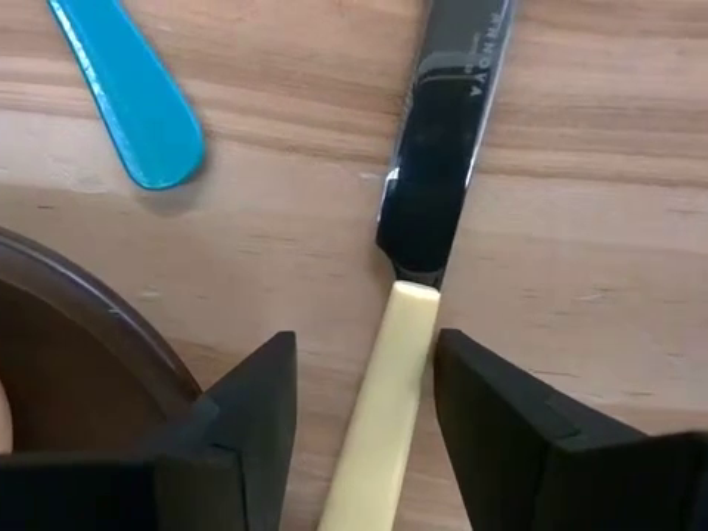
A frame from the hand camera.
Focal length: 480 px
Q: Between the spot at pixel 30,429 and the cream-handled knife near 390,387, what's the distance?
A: about 4.0 inches
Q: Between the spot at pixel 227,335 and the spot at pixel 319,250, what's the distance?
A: about 1.3 inches
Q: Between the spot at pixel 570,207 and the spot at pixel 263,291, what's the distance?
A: about 2.6 inches
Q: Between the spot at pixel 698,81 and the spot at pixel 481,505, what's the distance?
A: about 3.3 inches
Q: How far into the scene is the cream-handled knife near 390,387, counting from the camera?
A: about 4.3 inches
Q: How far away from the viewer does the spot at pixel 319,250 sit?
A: about 4.2 inches
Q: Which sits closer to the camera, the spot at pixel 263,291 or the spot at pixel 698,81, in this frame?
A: the spot at pixel 698,81
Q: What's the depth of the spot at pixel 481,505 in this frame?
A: about 3.2 inches
